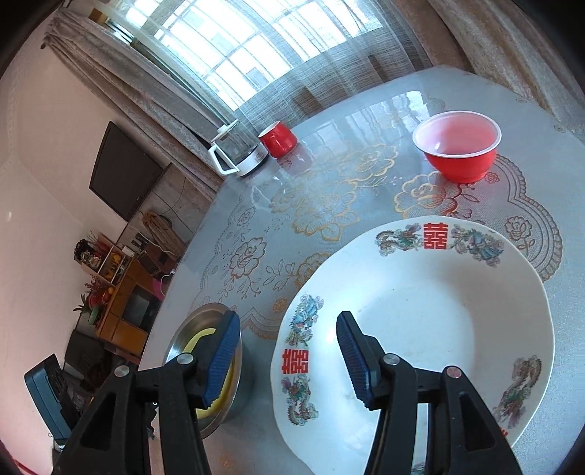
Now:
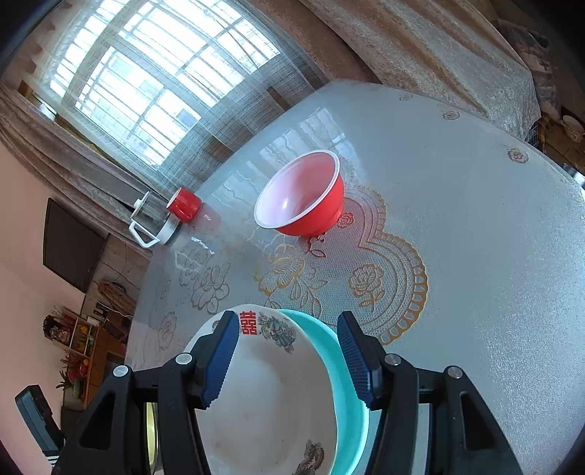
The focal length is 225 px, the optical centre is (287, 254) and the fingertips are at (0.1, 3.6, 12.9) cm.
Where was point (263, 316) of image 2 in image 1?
[459, 229]
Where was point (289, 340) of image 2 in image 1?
[495, 253]
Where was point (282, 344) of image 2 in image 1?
[483, 257]
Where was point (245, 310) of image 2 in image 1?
[432, 221]
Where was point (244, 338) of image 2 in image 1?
[424, 255]
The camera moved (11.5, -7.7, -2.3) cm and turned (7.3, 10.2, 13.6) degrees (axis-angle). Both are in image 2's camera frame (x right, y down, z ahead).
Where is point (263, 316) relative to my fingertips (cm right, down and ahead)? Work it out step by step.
Same point in image 1: (459, 229)
Lens distortion: too large to triangulate
Depth by eye ≈ 17.6 cm
Right of the camera ≈ -2.0 cm
Down from the camera ≈ 5.0 cm
From the fingertips = (right, down, depth) − fingertips = (-2.0, 5.0, 17.6) − (0.1, 3.6, 12.9) = (-2.1, 1.4, 4.7) cm
Would the fingertips close on that exact spot? no
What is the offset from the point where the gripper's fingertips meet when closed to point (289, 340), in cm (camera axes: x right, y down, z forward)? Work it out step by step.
Same point in image 1: (495, 253)
Lens distortion: too large to triangulate
Depth by eye ≈ 15.0 cm
Right of the camera ≈ 0.1 cm
Down from the camera ≈ 6.0 cm
From the fingertips = (right, down, depth) − fingertips = (0.1, 6.0, 15.0) − (0.1, 3.6, 12.9) = (0.0, 2.4, 2.1) cm
Would the fingertips close on that exact spot? no
